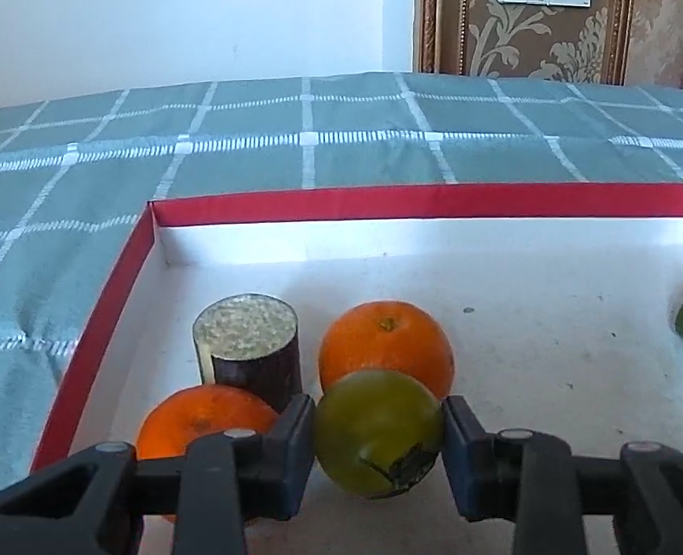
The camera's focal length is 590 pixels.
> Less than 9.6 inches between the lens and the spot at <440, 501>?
yes
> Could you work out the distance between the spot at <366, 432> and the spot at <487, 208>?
around 6.7 inches
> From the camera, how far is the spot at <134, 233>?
around 9.4 inches
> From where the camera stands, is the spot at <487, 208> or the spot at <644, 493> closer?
the spot at <644, 493>
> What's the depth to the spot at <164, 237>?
around 10.5 inches
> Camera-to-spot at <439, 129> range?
around 16.7 inches
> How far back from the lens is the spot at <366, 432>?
around 5.0 inches
